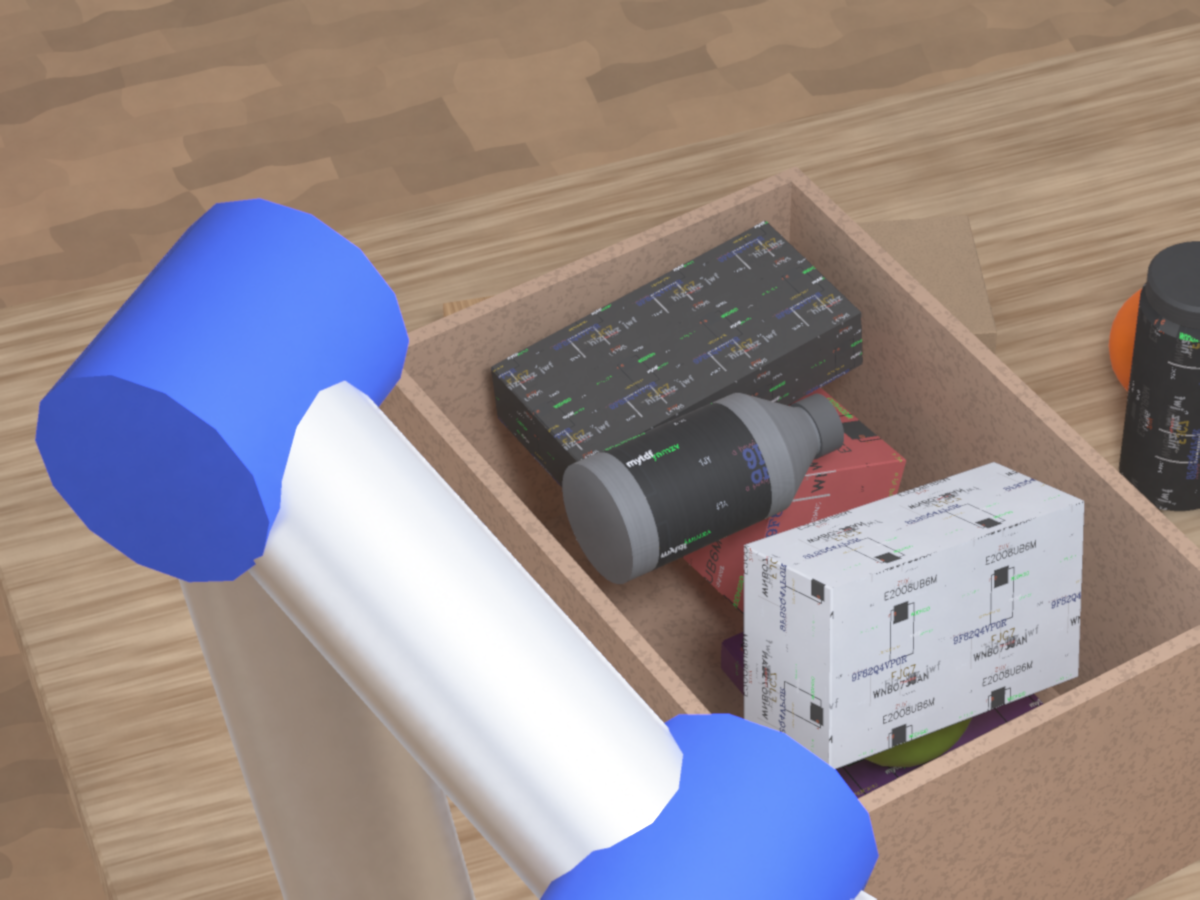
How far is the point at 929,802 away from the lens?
5.757 feet

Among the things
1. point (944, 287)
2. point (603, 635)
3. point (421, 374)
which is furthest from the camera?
point (944, 287)

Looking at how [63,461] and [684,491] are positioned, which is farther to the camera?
[684,491]

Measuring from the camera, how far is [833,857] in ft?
4.327

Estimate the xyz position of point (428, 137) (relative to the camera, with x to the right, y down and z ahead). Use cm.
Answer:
(-15.9, -28.9, 362.1)

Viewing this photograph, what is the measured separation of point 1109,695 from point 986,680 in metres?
0.072

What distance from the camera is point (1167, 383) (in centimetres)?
203.6

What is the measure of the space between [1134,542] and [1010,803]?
0.522 ft

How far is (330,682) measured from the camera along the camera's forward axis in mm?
1423

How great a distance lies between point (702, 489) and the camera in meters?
1.877

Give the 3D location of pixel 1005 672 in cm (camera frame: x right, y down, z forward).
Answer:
(19.1, 10.5, 184.4)

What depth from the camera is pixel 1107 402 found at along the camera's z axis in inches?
85.27

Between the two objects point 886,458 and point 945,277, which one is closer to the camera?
point 886,458

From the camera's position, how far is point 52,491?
2.120 metres

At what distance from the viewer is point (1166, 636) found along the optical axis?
1887mm

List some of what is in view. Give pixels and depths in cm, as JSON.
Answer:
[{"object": "bottle", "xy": [694, 480], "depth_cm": 187.6}]

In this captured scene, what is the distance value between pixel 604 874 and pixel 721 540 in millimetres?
708

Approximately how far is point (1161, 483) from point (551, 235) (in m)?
0.401
